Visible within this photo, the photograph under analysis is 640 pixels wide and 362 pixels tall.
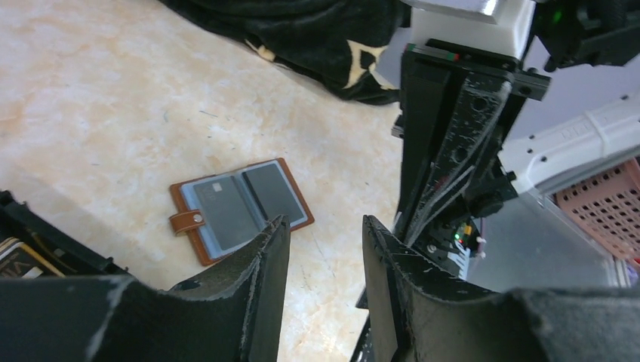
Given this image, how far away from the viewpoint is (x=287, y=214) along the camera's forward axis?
1.382ft

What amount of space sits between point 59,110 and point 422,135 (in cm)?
39.3

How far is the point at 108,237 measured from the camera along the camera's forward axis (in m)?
0.322

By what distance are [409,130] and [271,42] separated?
16.37 inches

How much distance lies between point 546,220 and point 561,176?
112mm

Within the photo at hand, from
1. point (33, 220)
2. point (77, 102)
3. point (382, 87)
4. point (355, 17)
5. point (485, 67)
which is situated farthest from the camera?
point (382, 87)

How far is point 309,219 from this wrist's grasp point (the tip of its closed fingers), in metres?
0.291

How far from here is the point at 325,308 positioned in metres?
0.396

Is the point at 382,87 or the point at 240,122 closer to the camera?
the point at 240,122

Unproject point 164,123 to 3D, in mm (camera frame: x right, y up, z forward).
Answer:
(-204, 73, 411)

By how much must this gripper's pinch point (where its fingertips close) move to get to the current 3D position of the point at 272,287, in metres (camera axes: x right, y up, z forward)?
(-0.016, -0.012, -0.054)

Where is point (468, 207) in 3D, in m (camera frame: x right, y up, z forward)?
(0.217, -0.039, 0.493)

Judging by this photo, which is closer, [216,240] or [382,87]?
[216,240]

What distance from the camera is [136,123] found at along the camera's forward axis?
1.293 feet

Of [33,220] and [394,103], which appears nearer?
[33,220]

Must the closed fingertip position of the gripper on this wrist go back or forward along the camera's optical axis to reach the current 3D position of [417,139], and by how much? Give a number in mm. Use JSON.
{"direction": "forward", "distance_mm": 50}

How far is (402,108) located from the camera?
200 mm

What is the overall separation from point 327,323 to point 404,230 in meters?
0.225

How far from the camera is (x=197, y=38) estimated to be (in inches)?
20.01

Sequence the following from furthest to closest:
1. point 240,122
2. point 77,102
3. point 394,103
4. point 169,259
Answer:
point 394,103 > point 240,122 > point 77,102 > point 169,259

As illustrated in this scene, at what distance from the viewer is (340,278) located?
1.394 feet

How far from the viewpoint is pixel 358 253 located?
1.498 ft

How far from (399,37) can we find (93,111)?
597mm

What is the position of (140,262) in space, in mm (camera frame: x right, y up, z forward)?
(-186, -82, 325)

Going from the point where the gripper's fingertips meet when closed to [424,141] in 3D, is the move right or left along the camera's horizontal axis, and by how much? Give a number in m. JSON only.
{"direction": "right", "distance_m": 0.060}

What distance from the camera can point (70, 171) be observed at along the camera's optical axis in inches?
13.20

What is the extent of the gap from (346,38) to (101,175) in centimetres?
39.7
